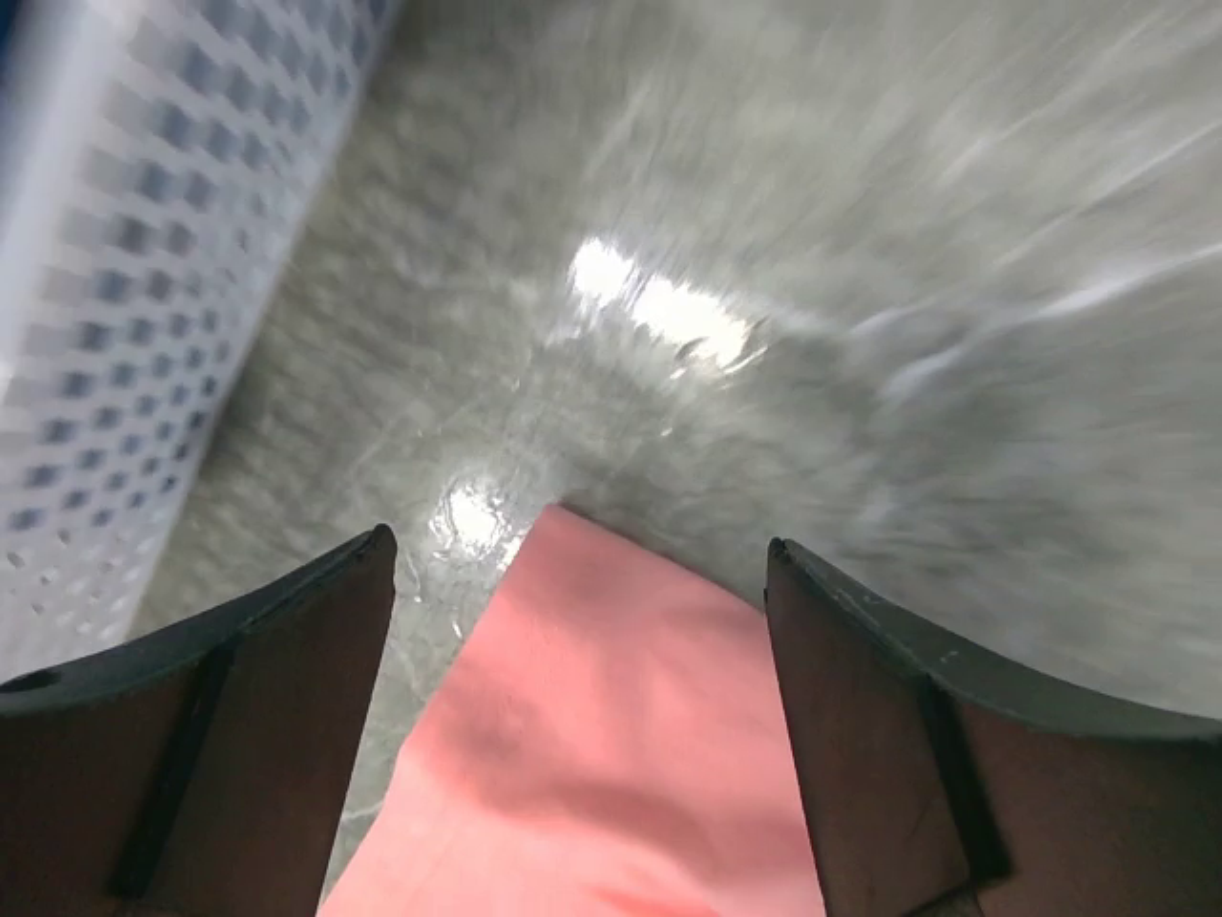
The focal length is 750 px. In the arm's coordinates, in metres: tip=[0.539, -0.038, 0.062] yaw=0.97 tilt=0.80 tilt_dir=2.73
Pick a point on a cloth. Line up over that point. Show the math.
Cloth: at (596, 765)
Spot straight below the gripper: (625, 511)
Error right in the picture ≈ -0.008 m
Error up in the picture ≈ -0.073 m
Picture right, in the arm's axes = (cos(yaw), sin(yaw)) = (cos(0.97), sin(0.97)) = (0.565, 0.825)
Picture up, in the arm's axes = (-sin(yaw), cos(yaw)) = (-0.825, 0.565)
Move = error right · picture right + error up · picture up = -0.008 · (0.565, 0.825) + (-0.073) · (-0.825, 0.565) = (0.056, -0.048) m
Target = tip + move = (0.539, -0.038) + (0.056, -0.048) = (0.595, -0.086) m
Length of the move = √(0.056² + (-0.048)²) = 0.074 m
Lined up to begin with (within 0.02 m)? 0.074 ≥ 0.02, so no
